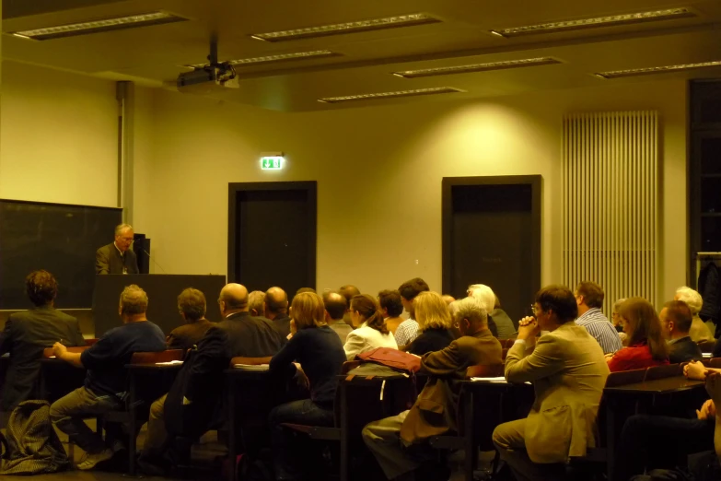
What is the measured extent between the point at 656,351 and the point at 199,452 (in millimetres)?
3472

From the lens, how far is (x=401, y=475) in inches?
208

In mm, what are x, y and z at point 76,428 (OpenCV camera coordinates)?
(-1832, 1216, 6250)

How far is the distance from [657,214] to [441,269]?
241 centimetres

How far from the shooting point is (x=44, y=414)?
20.6 ft

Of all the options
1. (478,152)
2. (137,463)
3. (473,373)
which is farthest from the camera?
(478,152)

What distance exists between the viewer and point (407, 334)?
266 inches

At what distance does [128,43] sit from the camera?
24.2ft

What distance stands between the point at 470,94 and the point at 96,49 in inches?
144

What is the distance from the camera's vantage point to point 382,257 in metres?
11.1

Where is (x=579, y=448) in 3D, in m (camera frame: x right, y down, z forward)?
(1.02, 0.97, 4.52)

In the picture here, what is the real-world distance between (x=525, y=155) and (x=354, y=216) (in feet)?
7.09

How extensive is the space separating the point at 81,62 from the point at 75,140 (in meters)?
3.34

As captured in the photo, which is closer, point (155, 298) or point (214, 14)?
point (214, 14)

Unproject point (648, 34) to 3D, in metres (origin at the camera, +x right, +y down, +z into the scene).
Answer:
(2.03, -1.45, 6.81)

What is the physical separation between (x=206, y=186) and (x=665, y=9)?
7.16 metres

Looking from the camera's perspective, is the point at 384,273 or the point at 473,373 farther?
the point at 384,273

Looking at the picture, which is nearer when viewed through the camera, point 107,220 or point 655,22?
point 655,22

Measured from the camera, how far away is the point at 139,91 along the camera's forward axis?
40.1 ft

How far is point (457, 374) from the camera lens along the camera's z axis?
5.07 metres

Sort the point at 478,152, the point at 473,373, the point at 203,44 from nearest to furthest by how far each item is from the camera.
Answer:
the point at 473,373 → the point at 203,44 → the point at 478,152

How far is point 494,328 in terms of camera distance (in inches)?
292

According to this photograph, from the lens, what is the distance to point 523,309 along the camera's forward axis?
408 inches
